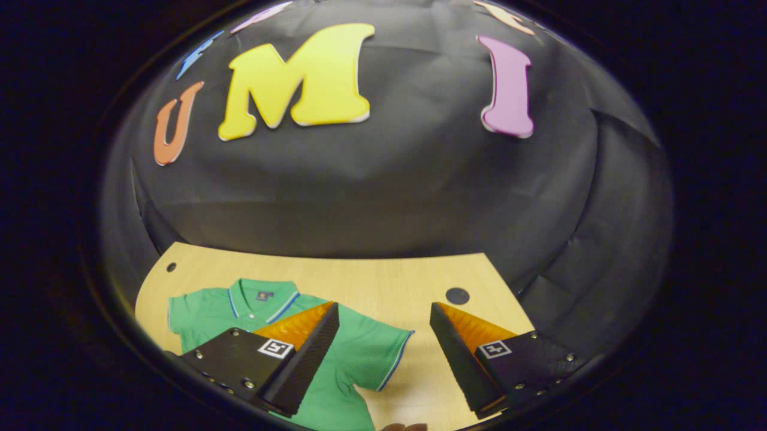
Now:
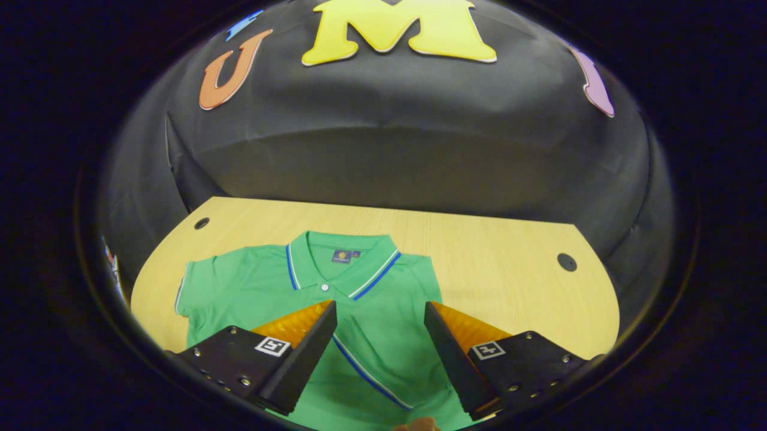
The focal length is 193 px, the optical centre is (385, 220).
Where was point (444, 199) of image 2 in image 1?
[337, 248]
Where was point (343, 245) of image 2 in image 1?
[262, 288]
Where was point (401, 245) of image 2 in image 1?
[301, 287]
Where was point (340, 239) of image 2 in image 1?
[260, 284]
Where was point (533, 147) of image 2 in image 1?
[409, 198]
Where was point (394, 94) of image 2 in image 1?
[281, 172]
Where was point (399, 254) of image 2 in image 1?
[298, 294]
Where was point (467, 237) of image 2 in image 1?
[352, 280]
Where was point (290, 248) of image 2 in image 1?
[230, 290]
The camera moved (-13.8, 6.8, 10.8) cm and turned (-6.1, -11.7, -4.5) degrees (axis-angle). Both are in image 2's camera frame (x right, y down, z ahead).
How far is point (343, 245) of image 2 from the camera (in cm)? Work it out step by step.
Match in image 1: (262, 288)
Lens distortion: too large to triangulate
Depth ≈ 29.2 cm
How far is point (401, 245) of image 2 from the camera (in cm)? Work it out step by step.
Match in image 1: (301, 287)
Lens distortion: too large to triangulate
Depth ≈ 30.1 cm
